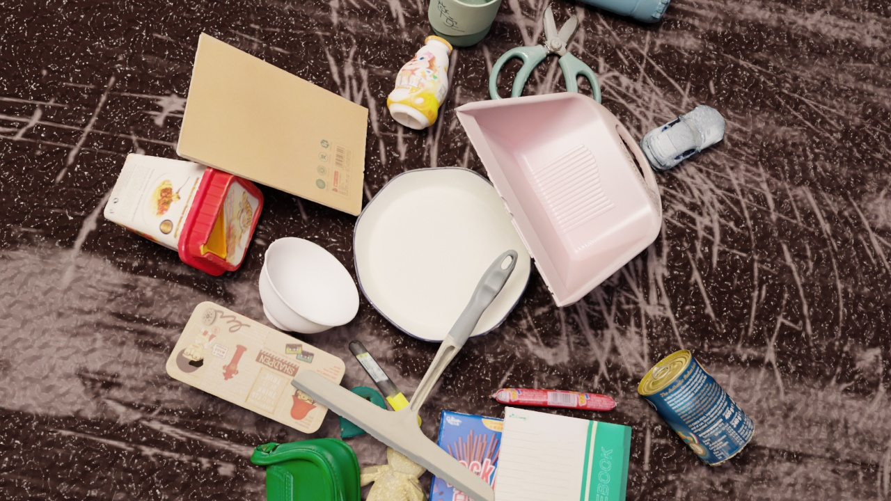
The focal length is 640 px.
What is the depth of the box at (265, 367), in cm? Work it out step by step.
Endpoints: (175, 344), (327, 409)
Physical size ≈ 17.8 cm
Size in the image = √((327 - 175)² + (409 - 344)²) = 165 px
Depth = focal length × physical size / size in the image = 640 × 17.8 / 165 = 69.0 cm
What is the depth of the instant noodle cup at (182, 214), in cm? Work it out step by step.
Endpoints: (115, 183), (250, 240)
Physical size ≈ 15.9 cm
Size in the image = √((250 - 115)² + (240 - 183)²) = 147 px
Depth = focal length × physical size / size in the image = 640 × 15.9 / 147 = 69.2 cm
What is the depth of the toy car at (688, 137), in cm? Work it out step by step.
Endpoints: (646, 156), (722, 116)
Physical size ≈ 11.0 cm
Size in the image = √((722 - 646)² + (156 - 116)²) = 86 px
Depth = focal length × physical size / size in the image = 640 × 11.0 / 86 = 81.9 cm
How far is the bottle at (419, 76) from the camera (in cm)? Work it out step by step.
Endpoints: (441, 37), (403, 125)
Physical size ≈ 11.6 cm
Size in the image = √((441 - 403)² + (125 - 37)²) = 96 px
Depth = focal length × physical size / size in the image = 640 × 11.6 / 96 = 77.3 cm
